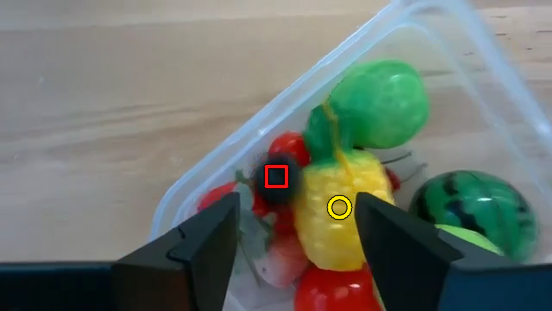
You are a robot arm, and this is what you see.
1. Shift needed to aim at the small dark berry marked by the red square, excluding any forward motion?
1 cm to the left, then 1 cm up.
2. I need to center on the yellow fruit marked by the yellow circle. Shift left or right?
Right.
